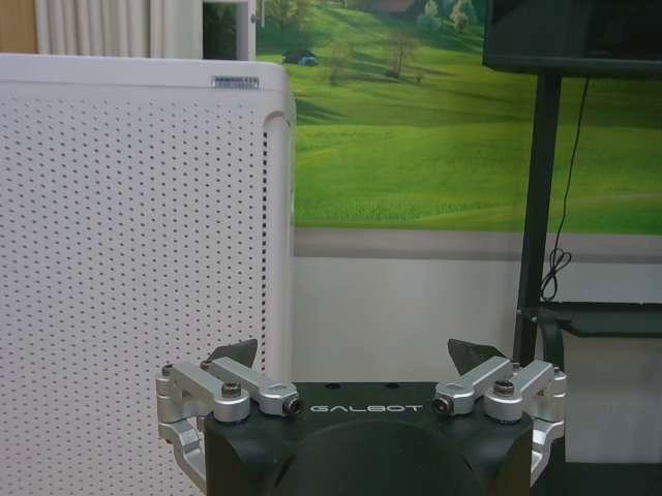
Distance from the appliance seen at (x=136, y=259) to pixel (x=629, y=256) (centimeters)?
128.4

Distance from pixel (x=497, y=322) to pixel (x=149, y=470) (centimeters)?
96.2

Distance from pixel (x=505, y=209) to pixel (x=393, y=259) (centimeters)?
34.7

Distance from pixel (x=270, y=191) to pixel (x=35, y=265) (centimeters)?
38.8

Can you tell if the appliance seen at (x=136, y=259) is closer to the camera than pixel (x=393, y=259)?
Yes

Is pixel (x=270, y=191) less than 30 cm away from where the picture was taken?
No

